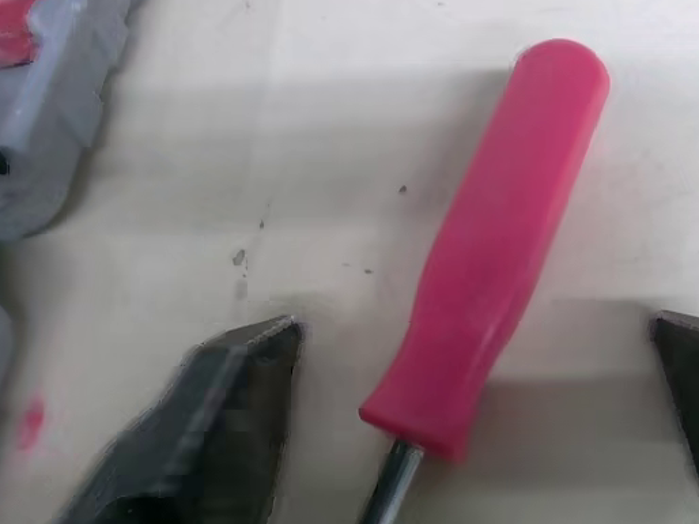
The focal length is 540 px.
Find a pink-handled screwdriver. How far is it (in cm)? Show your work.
Location: (503, 247)
Opposite edges: (411, 318), (497, 356)
Span in the image = sqrt((497 - 411)^2 + (356 - 318)^2) = 94 px
Actual span ≈ 1.5 cm
Depth = focal length * actual span / span in the image = 540 * 1.5 / 94 = 8.6 cm
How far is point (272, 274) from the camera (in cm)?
10.8
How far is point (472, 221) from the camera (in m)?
0.093
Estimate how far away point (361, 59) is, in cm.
12.8
